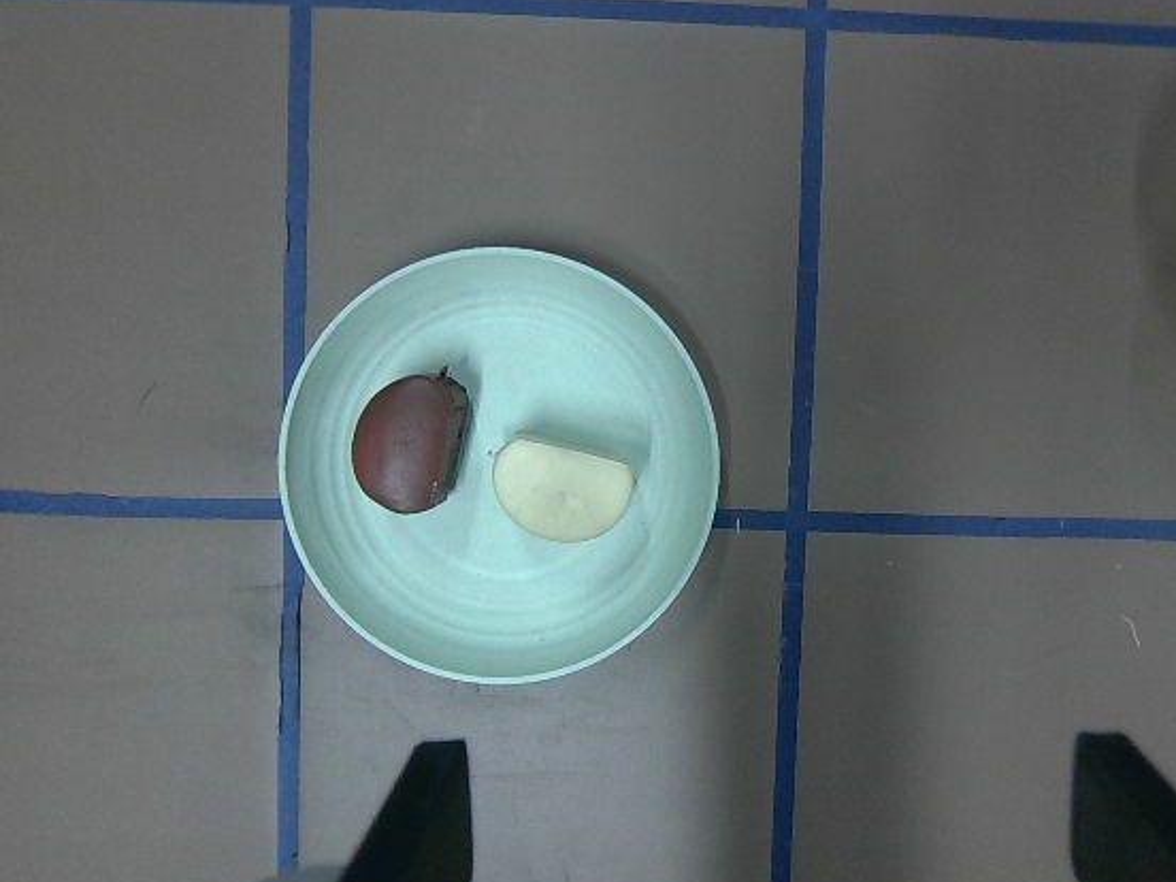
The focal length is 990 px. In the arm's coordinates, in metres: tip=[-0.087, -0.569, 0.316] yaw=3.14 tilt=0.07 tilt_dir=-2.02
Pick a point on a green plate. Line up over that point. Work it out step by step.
Green plate: at (561, 354)
Spot straight below the gripper: (697, 500)
Offset right in the picture ≈ -0.063 m
Offset up in the picture ≈ 0.068 m
Picture right, in the arm's axes = (cos(yaw), sin(yaw)) = (cos(3.14), sin(3.14)) = (-1.000, 0.002)
Picture up, in the arm's axes = (-sin(yaw), cos(yaw)) = (-0.002, -1.000)
Move = offset right × picture right + offset up × picture up = -0.063 × (-1.000, 0.002) + 0.068 × (-0.002, -1.000) = (0.063, -0.068) m
Target = tip + move = (-0.087, -0.569) + (0.063, -0.068) = (-0.024, -0.637) m
Length of the move = √(0.063² + (-0.068)²) = 0.093 m
Lined up already (within 0.02 m)? 0.093 ≥ 0.02, so no
